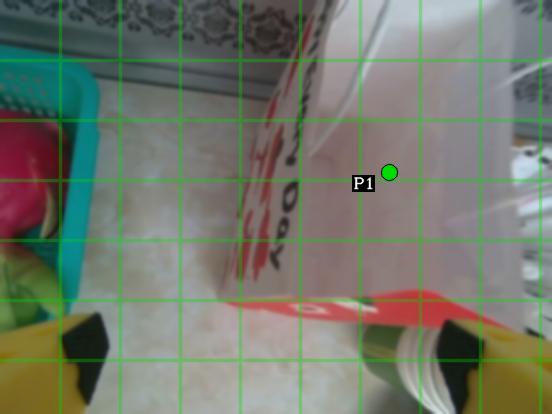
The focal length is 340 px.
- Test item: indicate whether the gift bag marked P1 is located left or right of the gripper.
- right
